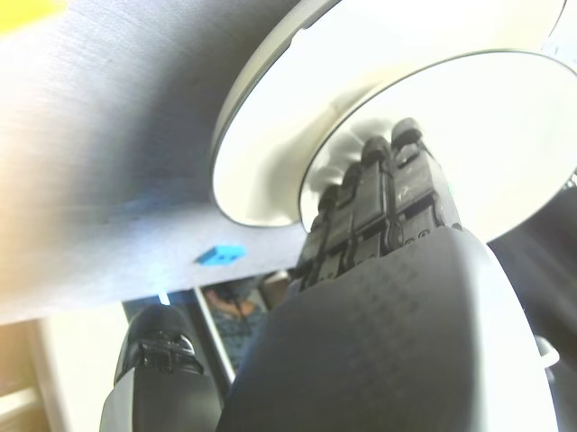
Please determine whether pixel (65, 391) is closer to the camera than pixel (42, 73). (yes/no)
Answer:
No
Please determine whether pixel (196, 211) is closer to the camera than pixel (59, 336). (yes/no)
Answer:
Yes
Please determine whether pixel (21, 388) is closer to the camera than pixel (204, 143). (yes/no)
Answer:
No
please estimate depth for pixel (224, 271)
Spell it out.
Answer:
Thirty-five centimetres
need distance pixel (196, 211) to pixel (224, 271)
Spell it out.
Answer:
Seventeen centimetres
